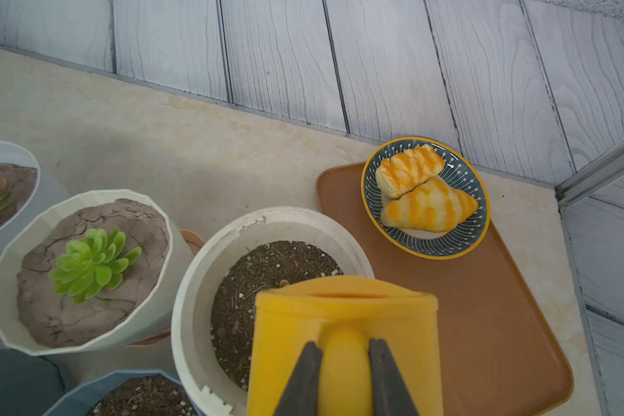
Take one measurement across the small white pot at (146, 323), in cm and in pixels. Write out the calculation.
Real size ~ 13.7 cm
Opposite edges: (73, 197), (101, 348)
Size in the image = sqrt((101 - 73)**2 + (348 - 197)**2) = 154 px
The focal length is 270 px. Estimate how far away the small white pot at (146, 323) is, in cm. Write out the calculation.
Distance = focal length * real size / size in the image = 270 * 13.7 / 154 = 24.0 cm
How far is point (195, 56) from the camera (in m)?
0.457
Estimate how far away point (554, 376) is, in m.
0.353
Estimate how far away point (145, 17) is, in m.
0.426
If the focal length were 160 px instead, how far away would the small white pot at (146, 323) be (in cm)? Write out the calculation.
Distance = focal length * real size / size in the image = 160 * 13.7 / 154 = 14.2 cm
